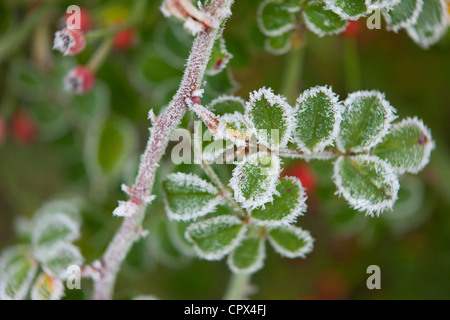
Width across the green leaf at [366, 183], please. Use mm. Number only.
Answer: 12
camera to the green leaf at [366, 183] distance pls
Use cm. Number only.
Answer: 16.9
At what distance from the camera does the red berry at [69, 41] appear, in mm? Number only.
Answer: 175
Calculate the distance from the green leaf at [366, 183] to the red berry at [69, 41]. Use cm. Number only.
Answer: 7.3
